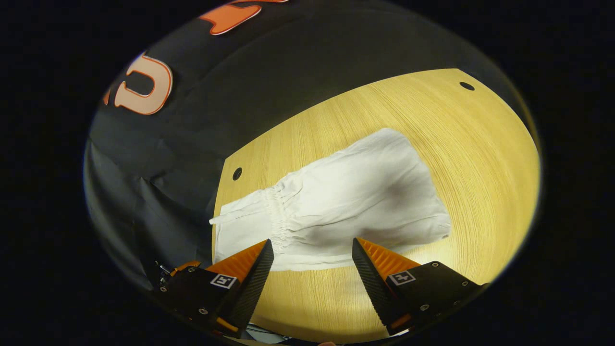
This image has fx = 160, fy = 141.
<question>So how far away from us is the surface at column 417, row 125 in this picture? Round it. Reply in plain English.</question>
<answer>From the lens, the surface at column 417, row 125 is about 24 cm away.</answer>
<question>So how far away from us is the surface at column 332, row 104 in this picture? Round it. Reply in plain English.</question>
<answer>From the lens, the surface at column 332, row 104 is about 41 cm away.</answer>
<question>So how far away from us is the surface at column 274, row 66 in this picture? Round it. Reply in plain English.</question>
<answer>From the lens, the surface at column 274, row 66 is about 29 cm away.</answer>
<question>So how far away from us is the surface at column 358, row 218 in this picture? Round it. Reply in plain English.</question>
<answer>From the lens, the surface at column 358, row 218 is about 19 cm away.</answer>
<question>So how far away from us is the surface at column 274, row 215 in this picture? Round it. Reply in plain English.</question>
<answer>From the lens, the surface at column 274, row 215 is about 28 cm away.</answer>
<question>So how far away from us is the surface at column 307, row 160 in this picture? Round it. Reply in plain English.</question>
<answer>From the lens, the surface at column 307, row 160 is about 36 cm away.</answer>
